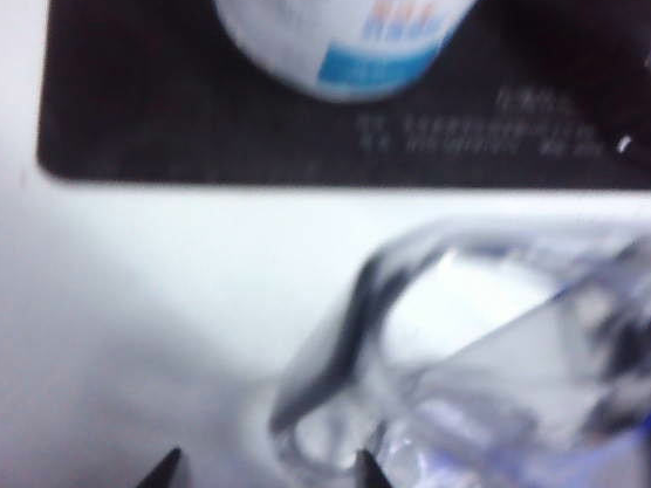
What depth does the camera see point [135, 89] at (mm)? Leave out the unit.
161
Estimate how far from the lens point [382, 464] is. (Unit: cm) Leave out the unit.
13.9
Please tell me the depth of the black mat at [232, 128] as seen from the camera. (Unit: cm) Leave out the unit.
16.5
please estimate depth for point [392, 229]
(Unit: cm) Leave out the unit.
16.8
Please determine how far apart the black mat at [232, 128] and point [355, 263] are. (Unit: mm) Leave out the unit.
57
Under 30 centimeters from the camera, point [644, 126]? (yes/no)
yes
